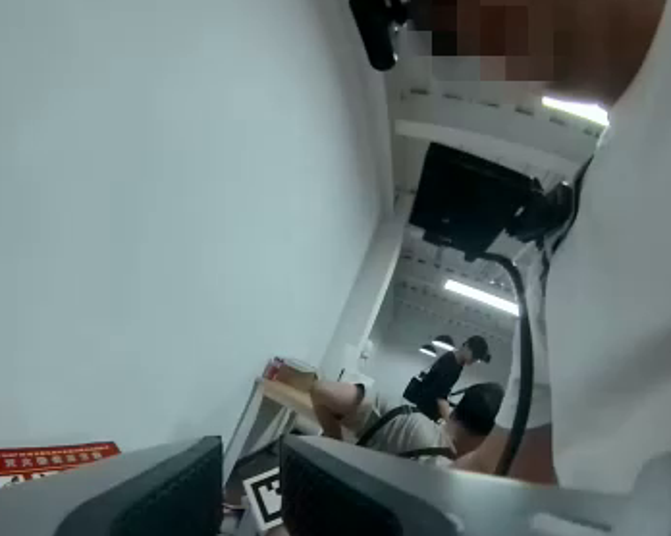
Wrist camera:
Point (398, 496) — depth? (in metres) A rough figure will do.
Point (398, 496) is at a depth of 0.06 metres.
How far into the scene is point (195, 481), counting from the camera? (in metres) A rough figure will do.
The distance between the lens and point (195, 481) is 0.07 metres.
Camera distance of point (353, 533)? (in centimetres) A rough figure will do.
Point (353, 533) lies at roughly 6 centimetres from the camera.
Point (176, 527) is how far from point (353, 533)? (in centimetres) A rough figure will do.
Point (353, 533) and point (176, 527) are 6 centimetres apart.
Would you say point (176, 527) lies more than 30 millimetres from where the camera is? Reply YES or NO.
YES.
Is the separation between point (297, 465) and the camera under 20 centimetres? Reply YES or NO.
YES.
